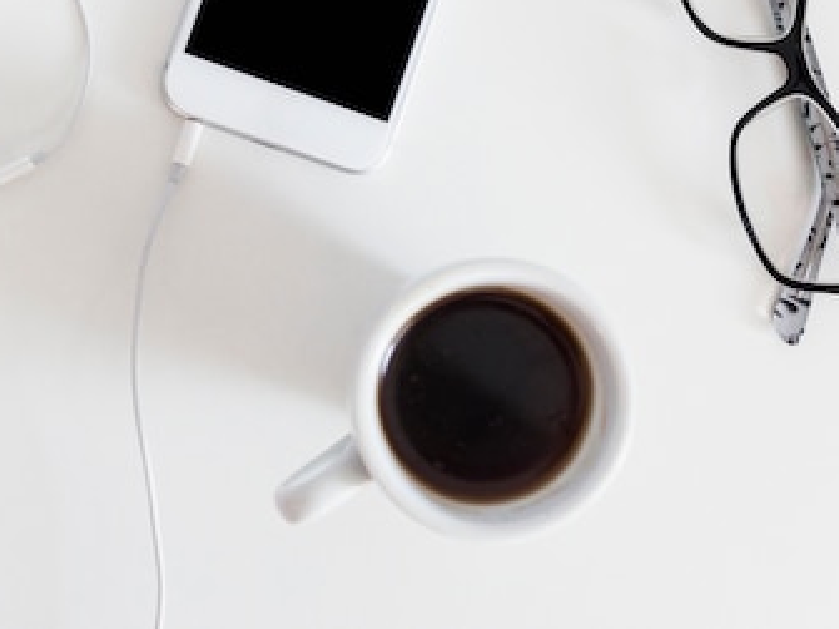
distance the eyeglass lens at (805, 191) to the eyeglasses at (800, 114): 0.022m
the white ceramic mug real width: 0.067m
nearest pick (the white ceramic mug, the eyeglasses): the white ceramic mug
